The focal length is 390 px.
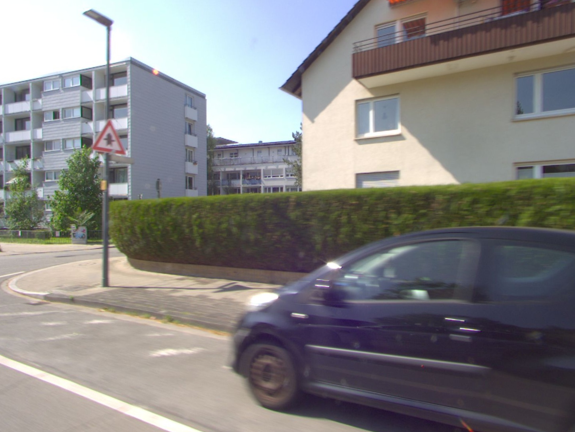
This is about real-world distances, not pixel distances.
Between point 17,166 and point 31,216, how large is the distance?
10166 millimetres

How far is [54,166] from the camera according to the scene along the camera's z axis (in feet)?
118

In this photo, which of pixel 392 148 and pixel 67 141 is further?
pixel 67 141

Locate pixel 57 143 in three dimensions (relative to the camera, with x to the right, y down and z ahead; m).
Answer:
(-21.38, -6.45, 36.34)

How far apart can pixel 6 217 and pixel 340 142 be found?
3781 cm

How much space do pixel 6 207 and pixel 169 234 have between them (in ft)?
124

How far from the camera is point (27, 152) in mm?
39273

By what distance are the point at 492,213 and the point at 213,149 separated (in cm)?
6203

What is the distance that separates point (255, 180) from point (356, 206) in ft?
199

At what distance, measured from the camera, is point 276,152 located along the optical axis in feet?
221

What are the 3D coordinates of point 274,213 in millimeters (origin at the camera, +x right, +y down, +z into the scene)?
(-265, -51, 8163)

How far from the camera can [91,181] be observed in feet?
88.9

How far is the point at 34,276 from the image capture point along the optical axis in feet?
35.9

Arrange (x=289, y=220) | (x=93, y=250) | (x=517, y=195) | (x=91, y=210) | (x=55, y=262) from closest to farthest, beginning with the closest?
(x=517, y=195) → (x=289, y=220) → (x=55, y=262) → (x=93, y=250) → (x=91, y=210)

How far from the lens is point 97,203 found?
90.6ft

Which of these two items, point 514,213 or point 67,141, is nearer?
point 514,213

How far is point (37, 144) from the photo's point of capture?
37485 mm

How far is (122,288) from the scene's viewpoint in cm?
855

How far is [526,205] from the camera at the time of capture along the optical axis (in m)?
5.85

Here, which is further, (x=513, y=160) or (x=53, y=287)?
(x=513, y=160)

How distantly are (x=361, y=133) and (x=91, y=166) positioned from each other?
68.4 ft

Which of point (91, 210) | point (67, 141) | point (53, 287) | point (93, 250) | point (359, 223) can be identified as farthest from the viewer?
point (67, 141)

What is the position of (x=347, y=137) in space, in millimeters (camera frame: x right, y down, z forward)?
(2394, -3014, 15573)
